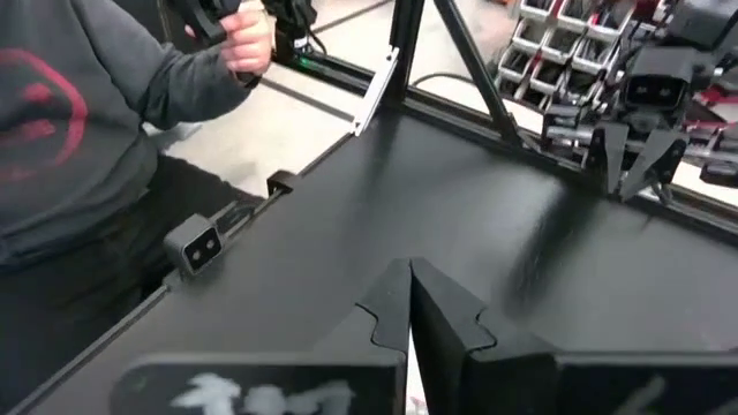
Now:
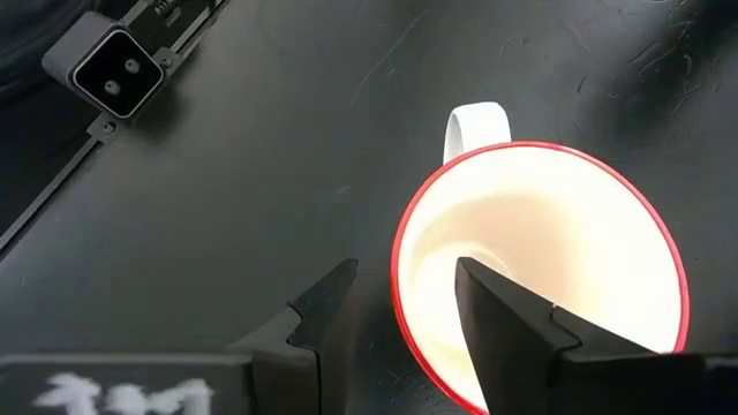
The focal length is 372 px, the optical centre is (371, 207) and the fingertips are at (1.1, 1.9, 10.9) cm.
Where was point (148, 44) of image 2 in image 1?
[220, 233]
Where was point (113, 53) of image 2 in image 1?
[205, 237]
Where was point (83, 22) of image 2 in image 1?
[192, 219]
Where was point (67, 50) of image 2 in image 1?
[182, 234]
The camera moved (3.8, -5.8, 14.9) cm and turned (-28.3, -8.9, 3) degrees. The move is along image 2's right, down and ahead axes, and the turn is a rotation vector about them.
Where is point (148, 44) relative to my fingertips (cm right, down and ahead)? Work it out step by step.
In image 1: (220, 233)
Lens distortion: small
Without the rotation = (220, 233) rotated by (28.3, 8.9, -3) degrees = (271, 50)
Shift in x = 271 - 148 = 123 px
Pixels from centre = 271 - 371 = -100 px
Depth = (focal length * move right - pixels from centre * move ahead) / shift = (372 * 3.8 - (-100) * 14.9) / 123 = (1413.6 - (-1490)) / 123 = 2903.6 / 123 = 23.6 cm
Right of the camera: about -14.4 cm
Down from the camera: about -10.5 cm
From the fingertips = (right, down, depth) - fingertips = (-14.4, -10.5, 23.6) - (1.1, 1.9, 10.9) = (-15.5, -12.4, 12.7) cm
Is that point where the fingertips would close? no
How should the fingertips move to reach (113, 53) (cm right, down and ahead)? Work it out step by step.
In image 1: (205, 237)
Lens distortion: small
Without the rotation = (205, 237) rotated by (28.3, 8.9, -3) degrees = (258, 55)
Shift in x = 258 - 113 = 145 px
Pixels from centre = 258 - 371 = -113 px
Depth = (focal length * move right - pixels from centre * move ahead) / shift = (372 * 3.8 - (-113) * 14.9) / 145 = (1413.6 - (-1683.7)) / 145 = 3097.3 / 145 = 21.4 cm
Right of the camera: about -15.1 cm
Down from the camera: about -9.0 cm
From the fingertips = (right, down, depth) - fingertips = (-15.1, -9.0, 21.4) - (1.1, 1.9, 10.9) = (-16.2, -10.9, 10.5) cm
Is that point where the fingertips would close? no
